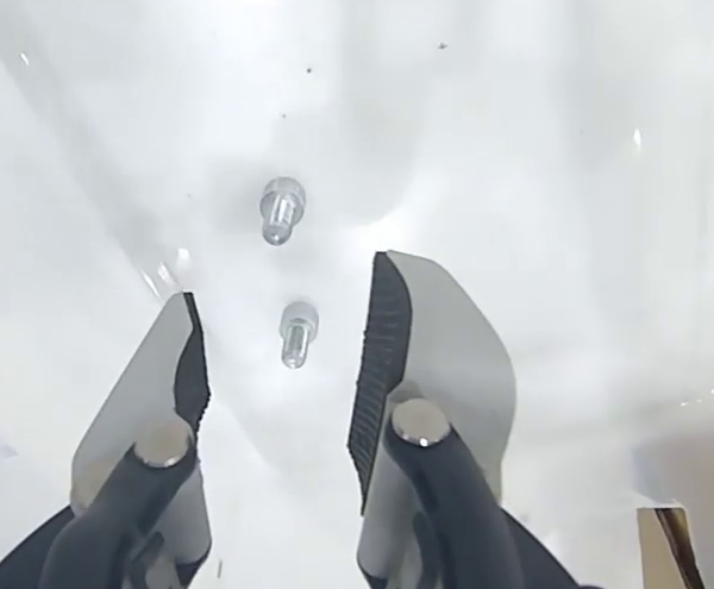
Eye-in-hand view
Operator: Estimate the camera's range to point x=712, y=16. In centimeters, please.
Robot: about 14.3 centimeters
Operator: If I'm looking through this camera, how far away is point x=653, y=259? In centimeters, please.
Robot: about 18.6 centimeters
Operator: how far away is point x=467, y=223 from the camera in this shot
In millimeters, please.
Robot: about 178 millimeters
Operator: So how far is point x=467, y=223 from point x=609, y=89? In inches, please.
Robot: about 2.1 inches
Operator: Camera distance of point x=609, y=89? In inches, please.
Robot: about 6.1 inches
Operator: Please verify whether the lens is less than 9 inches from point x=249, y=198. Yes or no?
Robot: yes
